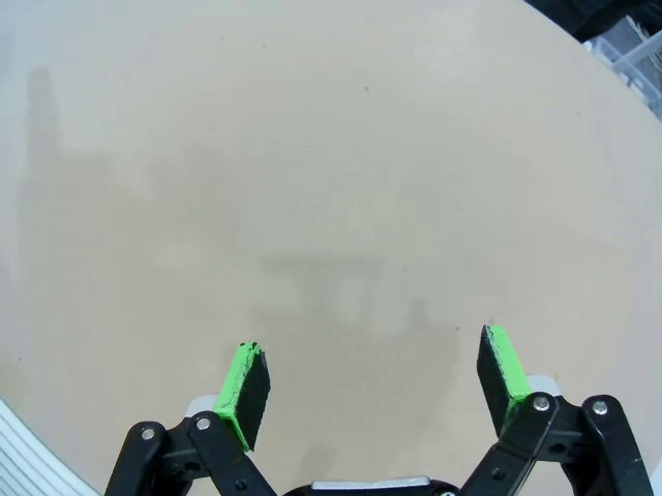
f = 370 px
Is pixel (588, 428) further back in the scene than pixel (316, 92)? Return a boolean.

False

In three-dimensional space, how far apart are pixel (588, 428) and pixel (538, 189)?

Around 23.4 cm

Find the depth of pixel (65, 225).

Around 23.7 cm

